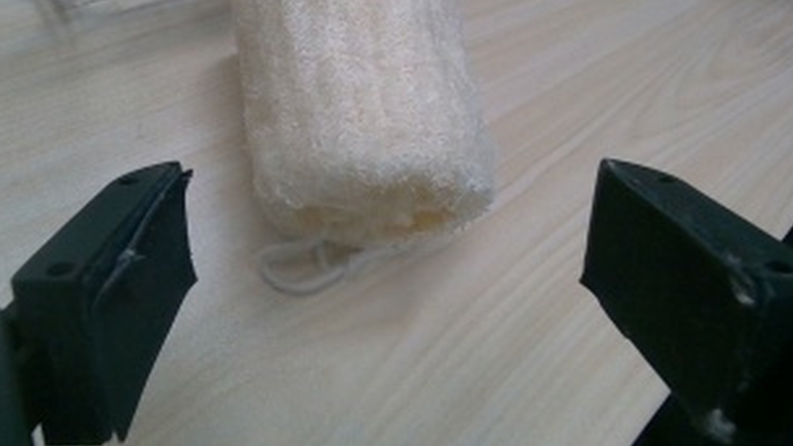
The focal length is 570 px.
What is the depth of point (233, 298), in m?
0.15
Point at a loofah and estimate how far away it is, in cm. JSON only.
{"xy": [363, 82], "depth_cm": 13.0}
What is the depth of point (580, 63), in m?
0.26
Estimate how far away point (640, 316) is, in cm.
8.4
